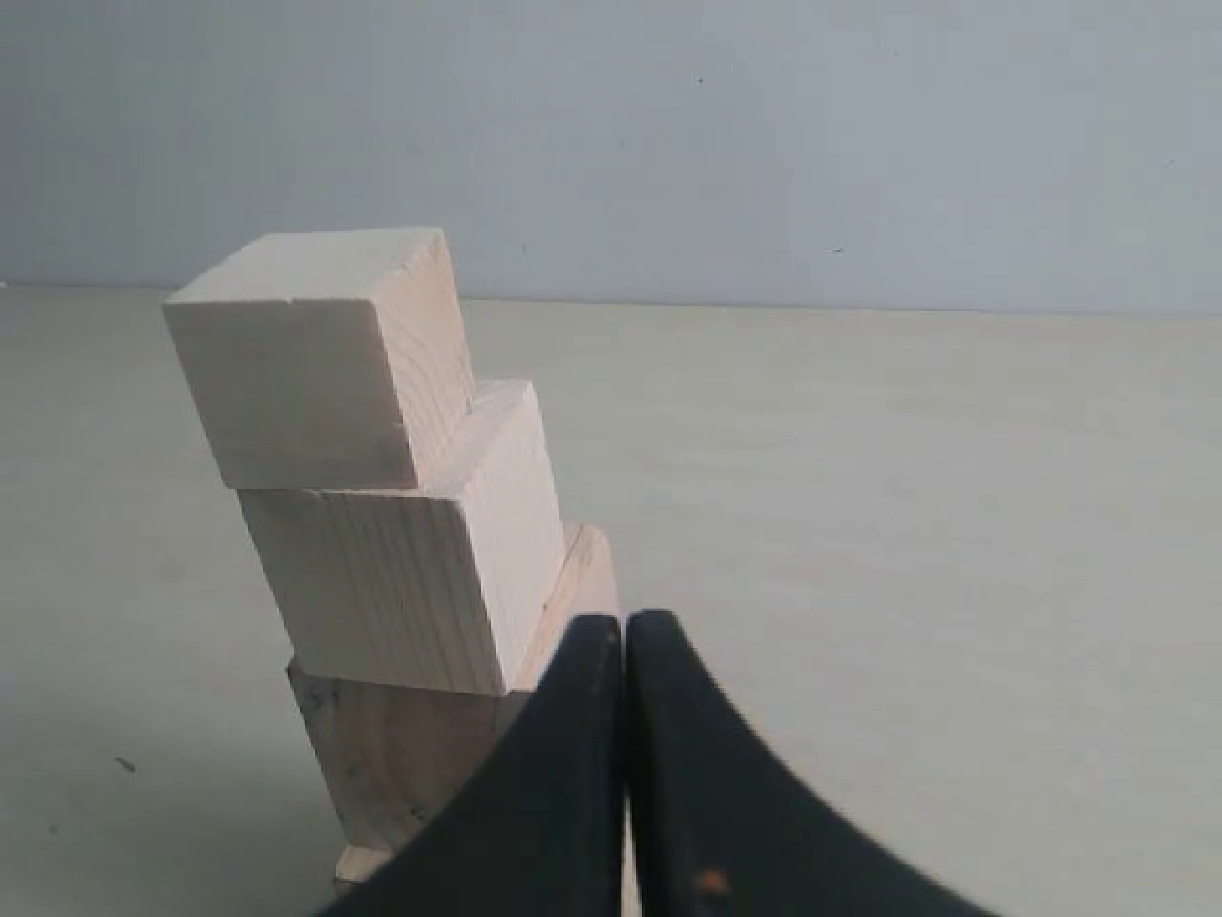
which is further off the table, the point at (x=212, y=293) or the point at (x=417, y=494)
the point at (x=212, y=293)

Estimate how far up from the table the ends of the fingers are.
about 7.8 in

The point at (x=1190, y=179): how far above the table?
about 3.6 in

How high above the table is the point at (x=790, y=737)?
about 0.0 in

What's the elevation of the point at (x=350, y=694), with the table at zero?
about 5.4 in

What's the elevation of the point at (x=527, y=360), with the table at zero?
about 0.0 in

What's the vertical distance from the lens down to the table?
about 11.3 in

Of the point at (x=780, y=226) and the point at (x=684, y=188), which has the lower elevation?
the point at (x=780, y=226)

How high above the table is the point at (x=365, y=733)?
about 4.9 in

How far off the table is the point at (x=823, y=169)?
about 4.1 in

